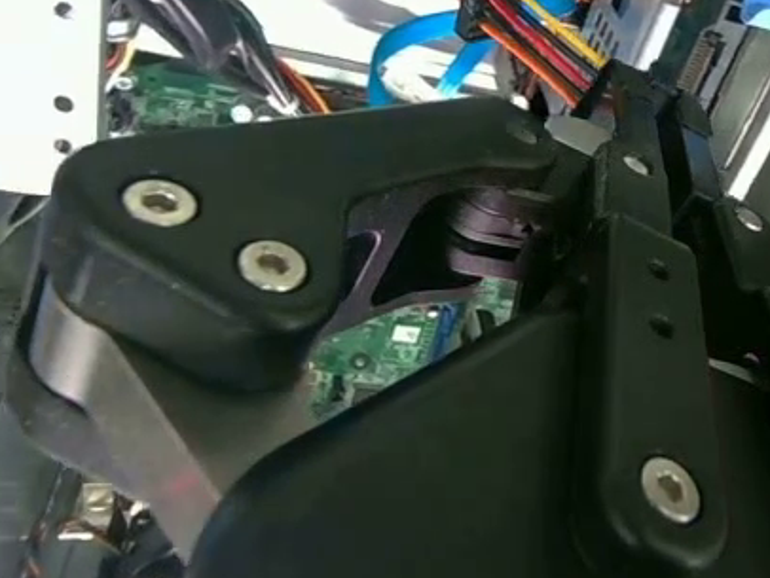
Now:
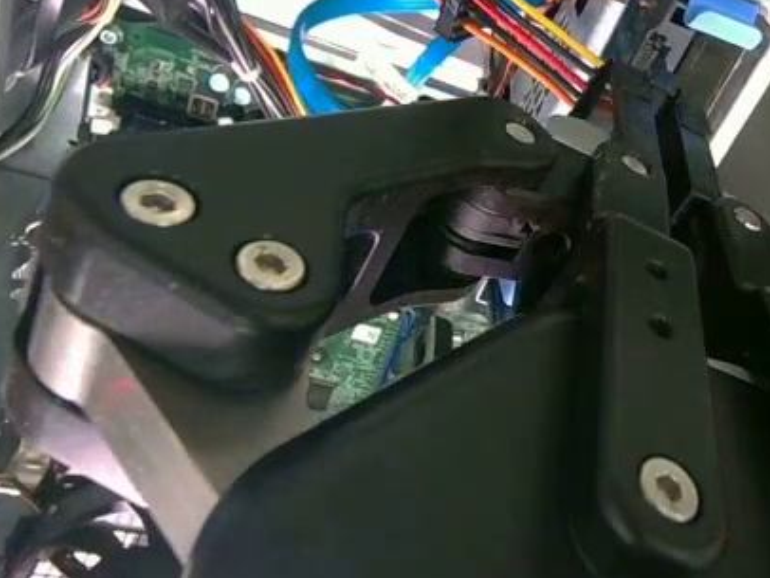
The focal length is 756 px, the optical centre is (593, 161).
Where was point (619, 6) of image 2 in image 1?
[672, 9]
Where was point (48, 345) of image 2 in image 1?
on the gripper
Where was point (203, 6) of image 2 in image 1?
[239, 47]
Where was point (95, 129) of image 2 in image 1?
hidden
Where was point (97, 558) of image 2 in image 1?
out of view
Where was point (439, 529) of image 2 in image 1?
on the gripper
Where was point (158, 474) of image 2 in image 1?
on the gripper
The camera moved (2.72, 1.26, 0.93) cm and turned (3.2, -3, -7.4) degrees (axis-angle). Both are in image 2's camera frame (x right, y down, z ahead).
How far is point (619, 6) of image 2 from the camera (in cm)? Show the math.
In image 1: (672, 9)
Lens distortion: small
Corrected for the turn = (672, 9) rotated by (-3.2, 3, 7.4) degrees = (727, 65)
Parallax in x = 727 − 619 = 108 px
Pixels from centre = 727 − 593 = 134 px
Depth = (focal length × move right − pixels from centre × move ahead) / parallax = (756 × 2.72 − 134 × 0.93) / 108 = (2056.32 − 124.62) / 108 = 1931.7 / 108 = 17.9 cm
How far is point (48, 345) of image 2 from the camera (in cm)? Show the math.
In image 1: it moves with the camera, so can't triangulate
Depth ≈ 6.9 cm
